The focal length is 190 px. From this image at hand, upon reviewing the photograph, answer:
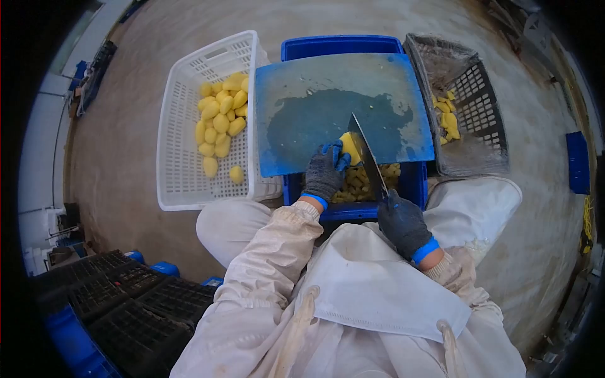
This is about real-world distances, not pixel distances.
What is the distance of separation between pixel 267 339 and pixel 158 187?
0.658m

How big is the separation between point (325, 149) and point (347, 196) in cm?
36.6

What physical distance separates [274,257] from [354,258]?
0.129 meters

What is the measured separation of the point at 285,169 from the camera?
1.594 ft

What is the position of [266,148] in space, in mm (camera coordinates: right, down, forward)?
(-127, -134, 489)

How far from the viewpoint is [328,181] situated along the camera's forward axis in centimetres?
39.3

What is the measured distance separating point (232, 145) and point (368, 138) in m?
0.632

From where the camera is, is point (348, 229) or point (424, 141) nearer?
point (348, 229)

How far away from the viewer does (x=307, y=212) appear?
1.190 ft

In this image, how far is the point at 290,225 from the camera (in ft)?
1.076

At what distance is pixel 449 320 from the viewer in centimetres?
14.8

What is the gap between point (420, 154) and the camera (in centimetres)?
44.6

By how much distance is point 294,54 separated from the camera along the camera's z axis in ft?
1.633

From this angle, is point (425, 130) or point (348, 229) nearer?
point (348, 229)

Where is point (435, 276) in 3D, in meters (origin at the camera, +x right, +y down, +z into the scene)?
(0.199, 0.127, 0.257)

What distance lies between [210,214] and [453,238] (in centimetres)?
52.4

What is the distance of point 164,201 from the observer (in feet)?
1.783

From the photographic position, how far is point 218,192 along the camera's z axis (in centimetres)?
83.8

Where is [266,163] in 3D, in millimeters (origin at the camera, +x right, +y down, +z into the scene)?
(-128, -93, 491)

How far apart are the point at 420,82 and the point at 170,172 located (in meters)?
0.909
